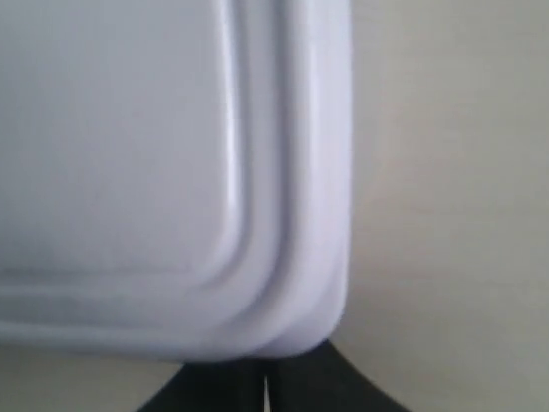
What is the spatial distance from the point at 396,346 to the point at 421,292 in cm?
2.0

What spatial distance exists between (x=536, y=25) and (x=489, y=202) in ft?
0.144

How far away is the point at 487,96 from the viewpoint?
0.124m

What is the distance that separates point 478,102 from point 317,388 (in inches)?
3.39

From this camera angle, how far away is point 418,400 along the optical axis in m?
0.151

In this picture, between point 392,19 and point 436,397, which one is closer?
point 392,19

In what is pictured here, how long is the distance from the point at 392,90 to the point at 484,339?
7.3cm

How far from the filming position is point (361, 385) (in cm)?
7.5

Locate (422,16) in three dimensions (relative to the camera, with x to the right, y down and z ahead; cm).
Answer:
(3.8, -4.8, 12.5)

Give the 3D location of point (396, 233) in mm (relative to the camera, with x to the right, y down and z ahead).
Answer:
(34, 8, 142)

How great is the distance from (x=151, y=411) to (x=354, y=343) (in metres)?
0.098

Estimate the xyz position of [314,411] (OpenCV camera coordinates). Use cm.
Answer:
(0.5, 2.7, 6.8)

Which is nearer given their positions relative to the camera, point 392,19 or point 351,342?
point 392,19

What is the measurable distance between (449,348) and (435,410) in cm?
2.1

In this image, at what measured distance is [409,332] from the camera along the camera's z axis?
148 mm

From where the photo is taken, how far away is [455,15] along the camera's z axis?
0.399 ft

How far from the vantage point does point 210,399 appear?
7.1 centimetres

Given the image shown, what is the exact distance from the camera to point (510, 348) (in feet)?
0.450

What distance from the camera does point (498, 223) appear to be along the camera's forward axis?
130 mm

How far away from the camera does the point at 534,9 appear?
0.115 meters

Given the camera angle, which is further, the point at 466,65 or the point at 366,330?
the point at 366,330
